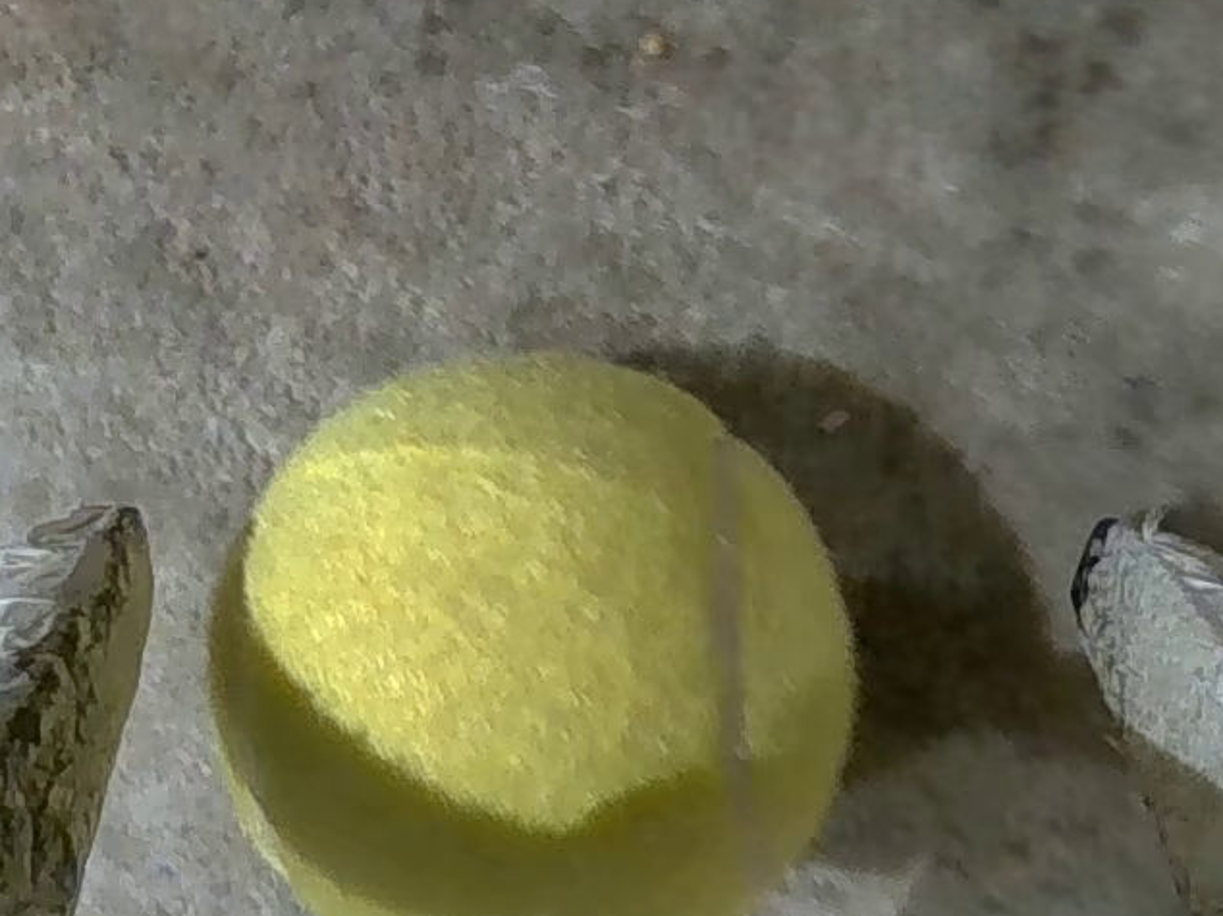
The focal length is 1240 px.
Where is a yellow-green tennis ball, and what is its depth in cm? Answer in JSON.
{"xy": [535, 672], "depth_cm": 10.6}
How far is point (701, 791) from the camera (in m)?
0.110
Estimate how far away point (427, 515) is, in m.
0.111
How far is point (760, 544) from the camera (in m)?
0.112
